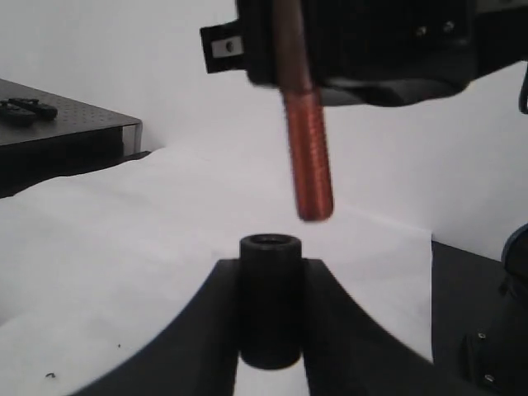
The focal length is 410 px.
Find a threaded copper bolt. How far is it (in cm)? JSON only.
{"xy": [307, 140], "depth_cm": 13.4}
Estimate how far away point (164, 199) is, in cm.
67.8
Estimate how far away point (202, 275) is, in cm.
49.0
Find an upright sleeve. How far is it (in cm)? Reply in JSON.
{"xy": [271, 267], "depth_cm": 10.3}
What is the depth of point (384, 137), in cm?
71.7
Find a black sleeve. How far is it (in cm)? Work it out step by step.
Pixel: (271, 301)
Endpoints: (270, 233), (270, 370)
Size in the image = 370 − 233 = 137 px
True size ≈ 3.5 cm
Distance from the camera = focal length × true size ÷ size in the image = 410 × 3.5 ÷ 137 = 10.5 cm
